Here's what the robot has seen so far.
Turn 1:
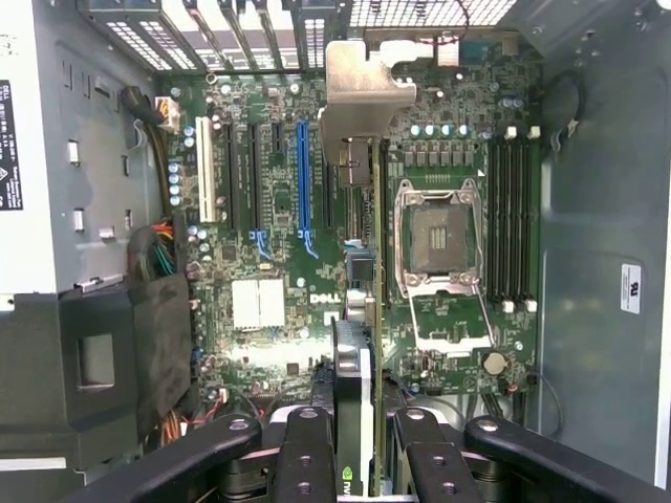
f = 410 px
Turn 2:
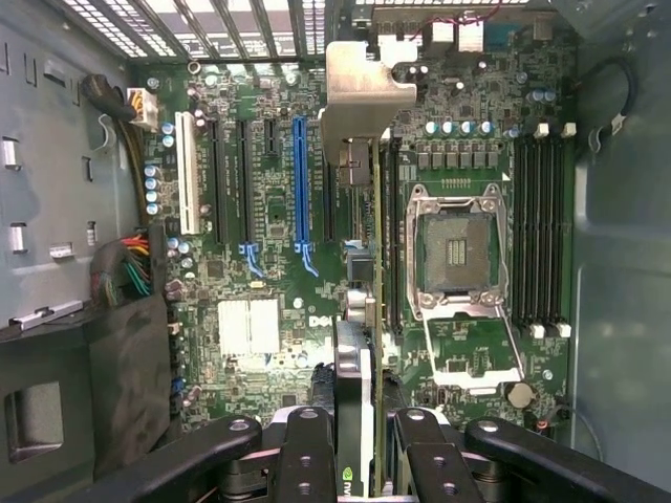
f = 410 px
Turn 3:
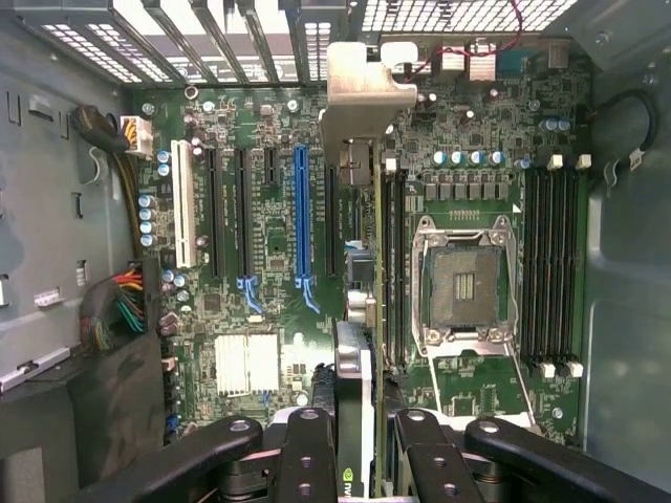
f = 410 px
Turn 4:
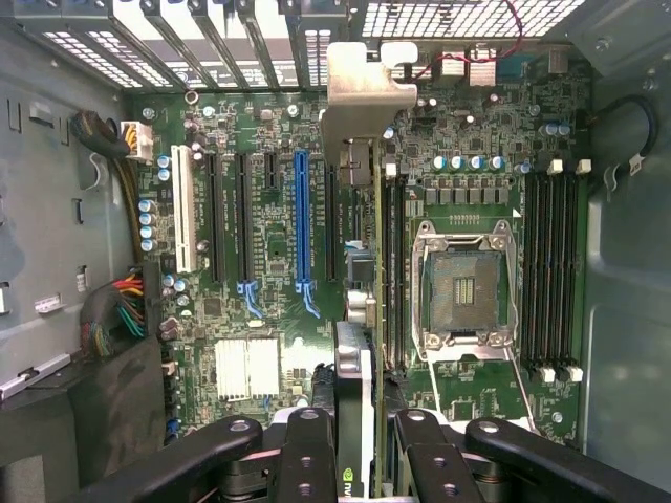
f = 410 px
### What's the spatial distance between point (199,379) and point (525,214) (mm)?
266 mm

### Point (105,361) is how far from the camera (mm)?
219 mm

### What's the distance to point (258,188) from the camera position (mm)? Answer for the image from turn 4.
291 mm

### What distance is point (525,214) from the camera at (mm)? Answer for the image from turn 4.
296 mm

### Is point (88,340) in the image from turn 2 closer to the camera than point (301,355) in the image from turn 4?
yes

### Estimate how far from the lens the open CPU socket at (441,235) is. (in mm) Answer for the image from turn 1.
360 mm

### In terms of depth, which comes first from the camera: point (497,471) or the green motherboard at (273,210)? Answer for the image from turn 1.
point (497,471)

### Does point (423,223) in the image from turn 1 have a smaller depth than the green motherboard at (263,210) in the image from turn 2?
no

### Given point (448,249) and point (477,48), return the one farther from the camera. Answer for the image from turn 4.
point (448,249)

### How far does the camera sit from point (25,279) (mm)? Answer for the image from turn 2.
191 mm

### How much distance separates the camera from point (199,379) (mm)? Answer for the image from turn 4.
302 mm

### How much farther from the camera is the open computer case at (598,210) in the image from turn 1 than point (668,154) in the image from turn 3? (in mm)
53 mm

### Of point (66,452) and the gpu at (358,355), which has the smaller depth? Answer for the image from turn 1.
the gpu at (358,355)

